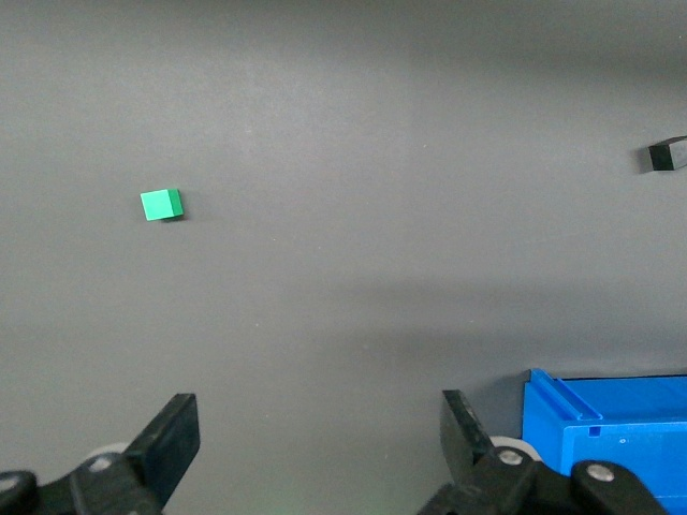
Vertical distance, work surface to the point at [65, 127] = 0.0 cm
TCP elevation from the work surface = 42.2 cm
